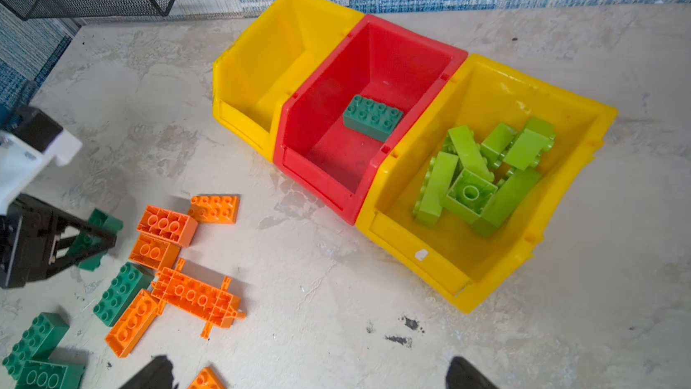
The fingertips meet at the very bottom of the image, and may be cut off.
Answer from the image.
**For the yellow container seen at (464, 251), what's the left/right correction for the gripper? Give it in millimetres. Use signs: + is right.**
+152

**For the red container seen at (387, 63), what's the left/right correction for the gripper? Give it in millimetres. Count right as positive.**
+95

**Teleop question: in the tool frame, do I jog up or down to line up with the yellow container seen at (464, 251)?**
down

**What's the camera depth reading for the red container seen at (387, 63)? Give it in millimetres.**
326

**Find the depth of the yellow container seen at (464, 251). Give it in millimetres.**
270

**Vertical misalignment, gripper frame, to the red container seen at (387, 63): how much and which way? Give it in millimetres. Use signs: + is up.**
+93

